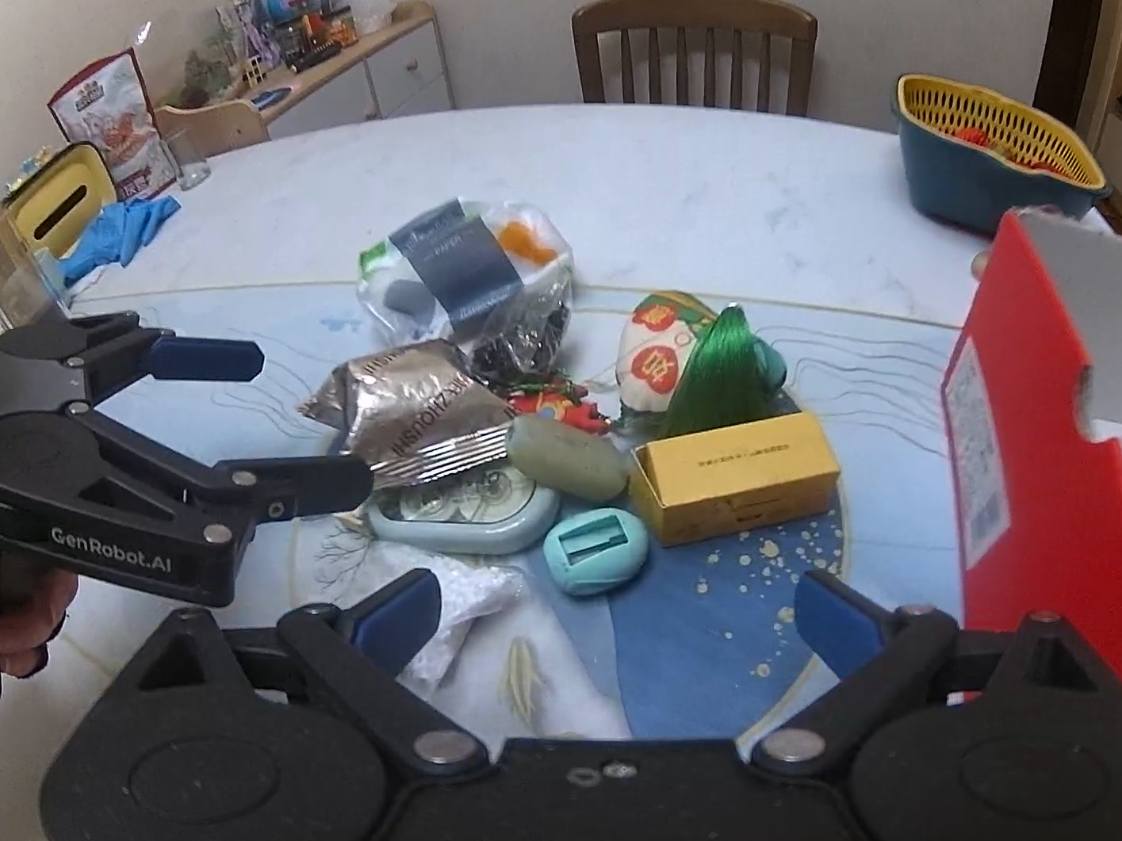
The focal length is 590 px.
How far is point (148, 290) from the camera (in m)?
0.420
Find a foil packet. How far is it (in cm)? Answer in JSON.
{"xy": [403, 400], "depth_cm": 22.9}
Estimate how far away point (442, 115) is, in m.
0.564
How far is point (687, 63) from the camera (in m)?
1.000
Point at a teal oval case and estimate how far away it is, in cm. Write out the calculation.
Position in the image: (592, 550)
Edge pixels: (548, 569), (646, 532)
Size in pixels = √((646 − 548)² + (569 − 532)²) = 105 px
Real size ≈ 3.9 cm
Depth = focal length × real size / size in pixels = 590 × 3.9 / 105 = 21.9 cm
